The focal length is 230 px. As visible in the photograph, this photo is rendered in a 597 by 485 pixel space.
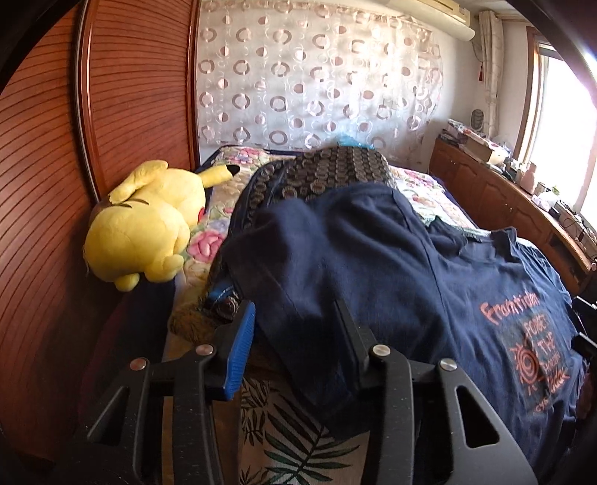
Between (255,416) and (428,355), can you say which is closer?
(428,355)

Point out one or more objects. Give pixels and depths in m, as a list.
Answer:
- yellow soft toy (149, 228): 0.390 m

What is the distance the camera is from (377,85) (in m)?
1.459

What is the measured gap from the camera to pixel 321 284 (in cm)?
13.0

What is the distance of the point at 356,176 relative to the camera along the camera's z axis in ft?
0.780

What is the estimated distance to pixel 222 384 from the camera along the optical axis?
6.1 centimetres

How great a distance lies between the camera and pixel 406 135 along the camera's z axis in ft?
5.609

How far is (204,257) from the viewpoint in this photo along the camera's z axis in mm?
540

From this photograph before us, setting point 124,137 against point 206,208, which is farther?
point 206,208

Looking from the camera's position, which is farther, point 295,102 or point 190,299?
point 295,102

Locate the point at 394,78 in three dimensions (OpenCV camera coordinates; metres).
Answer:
(0.860, -1.454, 1.386)

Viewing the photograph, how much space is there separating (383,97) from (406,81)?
11.29 inches

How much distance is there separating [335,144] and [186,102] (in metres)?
1.363

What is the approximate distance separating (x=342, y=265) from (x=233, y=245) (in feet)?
0.247

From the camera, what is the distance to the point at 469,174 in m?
1.372

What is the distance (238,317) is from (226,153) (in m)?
1.234

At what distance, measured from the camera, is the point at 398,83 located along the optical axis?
4.621ft

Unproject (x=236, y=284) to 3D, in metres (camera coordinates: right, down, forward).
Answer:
(-0.033, 0.019, 0.134)
